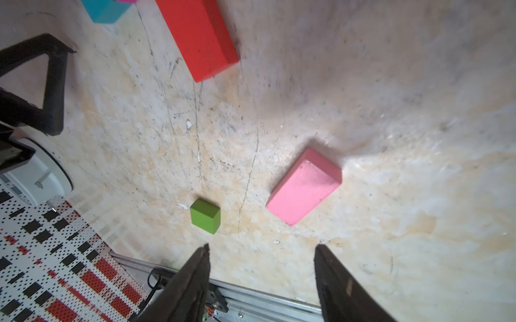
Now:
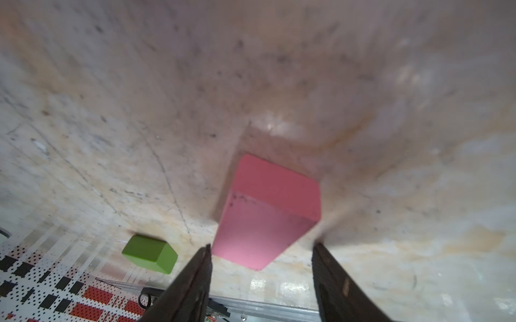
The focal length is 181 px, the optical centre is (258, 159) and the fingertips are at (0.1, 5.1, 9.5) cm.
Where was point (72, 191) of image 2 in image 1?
[180, 156]
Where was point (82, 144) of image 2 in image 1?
[217, 127]
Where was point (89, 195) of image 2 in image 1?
[190, 161]
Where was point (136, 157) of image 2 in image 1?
[245, 140]
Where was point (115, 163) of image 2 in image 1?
[228, 142]
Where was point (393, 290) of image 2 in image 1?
[377, 275]
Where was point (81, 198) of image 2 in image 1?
[182, 162]
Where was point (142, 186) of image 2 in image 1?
[235, 159]
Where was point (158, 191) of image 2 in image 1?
[243, 164]
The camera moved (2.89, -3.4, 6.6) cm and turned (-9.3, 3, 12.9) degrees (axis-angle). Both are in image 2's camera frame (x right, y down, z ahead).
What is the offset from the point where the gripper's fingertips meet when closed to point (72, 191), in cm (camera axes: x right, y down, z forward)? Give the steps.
Same point in image 1: (180, 156)
Lens distortion: small
Corrected for the turn = (180, 156) rotated by (9.3, -3, -12.9) degrees = (166, 145)
Shift in x = 166 - 72 = 94 px
Pixels from centre = 166 - 258 = -92 px
Depth = (focal length * move right - pixels from centre * move ahead) / shift = (181 * 2.89 - (-92) * 6.6) / 94 = (523.09 - (-607.2)) / 94 = 1130.29 / 94 = 12.0 cm
Right of the camera = (x - centre x) * depth / focal length = (72 - 258) * 12.0 / 181 = -12.3 cm
Down from the camera = (y - centre y) * depth / focal length = (191 - 159) * 12.0 / 181 = 2.1 cm
From the fingertips = (right, down, depth) - fingertips = (-12.3, 2.1, 12.0) - (0.1, 5.1, 9.5) = (-12.4, -3.0, 2.5) cm
If I closed now, would that point be between the fingertips? no
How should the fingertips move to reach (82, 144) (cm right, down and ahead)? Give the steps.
Same point in image 1: (217, 127)
Lens distortion: small
Corrected for the turn = (217, 127) rotated by (9.3, -3, -12.9) degrees = (195, 107)
Shift in x = 195 - 82 = 113 px
Pixels from centre = 195 - 258 = -63 px
Depth = (focal length * move right - pixels from centre * move ahead) / shift = (181 * 2.89 - (-63) * 6.6) / 113 = (523.09 - (-415.8)) / 113 = 938.89 / 113 = 8.3 cm
Right of the camera = (x - centre x) * depth / focal length = (82 - 258) * 8.3 / 181 = -8.1 cm
Down from the camera = (y - centre y) * depth / focal length = (144 - 159) * 8.3 / 181 = -0.7 cm
From the fingertips = (right, down, depth) - fingertips = (-8.1, -0.7, 8.3) - (0.1, 5.1, 9.5) = (-8.2, -5.8, -1.2) cm
If I closed now, would that point be between the fingertips? no
